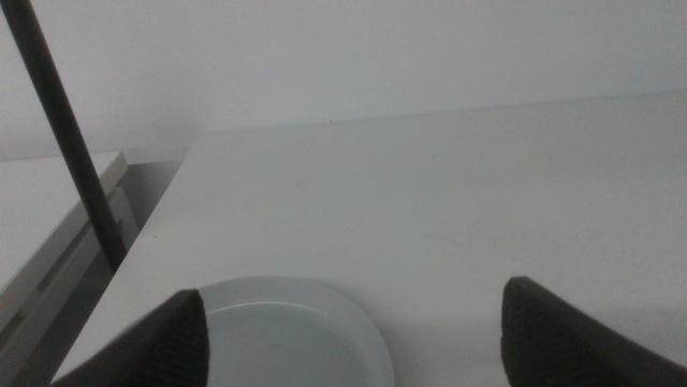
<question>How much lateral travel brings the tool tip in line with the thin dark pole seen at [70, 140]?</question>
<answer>218 millimeters to the left</answer>
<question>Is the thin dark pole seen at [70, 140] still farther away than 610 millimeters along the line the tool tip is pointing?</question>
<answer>no</answer>
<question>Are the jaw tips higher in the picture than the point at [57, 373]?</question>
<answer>yes</answer>
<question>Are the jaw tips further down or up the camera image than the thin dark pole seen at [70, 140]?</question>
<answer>down</answer>
